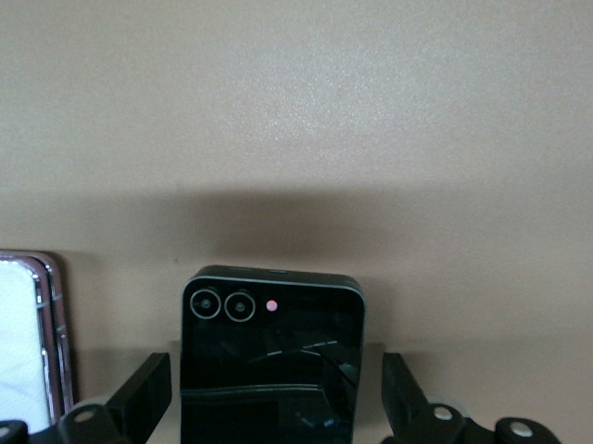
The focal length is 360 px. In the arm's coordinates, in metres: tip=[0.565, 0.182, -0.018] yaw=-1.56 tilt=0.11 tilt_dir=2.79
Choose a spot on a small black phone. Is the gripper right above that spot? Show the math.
Small black phone: pixel (271, 355)
Spot straight below the gripper: (276, 361)
Error right in the image ~ 0.001 m
Error up in the image ~ 0.017 m
Image right, in the arm's axes = (cos(yaw), sin(yaw)) = (cos(-1.56), sin(-1.56)) = (0.011, -1.000)
Image up, in the arm's axes = (-sin(yaw), cos(yaw)) = (1.000, 0.011)
Move = error right * image right + error up * image up = 0.001 * (0.011, -1.000) + 0.017 * (1.000, 0.011) = (0.017, -0.001) m
Goal = tip + move = (0.565, 0.182) + (0.017, -0.001) = (0.582, 0.181) m
Length of the move = sqrt(0.017**2 + (-0.001)**2) = 0.017 m
Lined up (within 0.02 m)? 0.017 < 0.02, so yes
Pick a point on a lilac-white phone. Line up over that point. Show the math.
Lilac-white phone: pixel (27, 343)
Spot straight below the gripper: (276, 361)
Error right in the image ~ -0.095 m
Error up in the image ~ 0.022 m
Image right, in the arm's axes = (cos(yaw), sin(yaw)) = (cos(-1.56), sin(-1.56)) = (0.011, -1.000)
Image up, in the arm's axes = (-sin(yaw), cos(yaw)) = (1.000, 0.011)
Move = error right * image right + error up * image up = -0.095 * (0.011, -1.000) + 0.022 * (1.000, 0.011) = (0.021, 0.095) m
Goal = tip + move = (0.565, 0.182) + (0.021, 0.095) = (0.586, 0.277) m
Length of the move = sqrt(0.021**2 + 0.095**2) = 0.097 m
Lined up to begin with (within 0.02 m)? 0.097 >= 0.02, so no
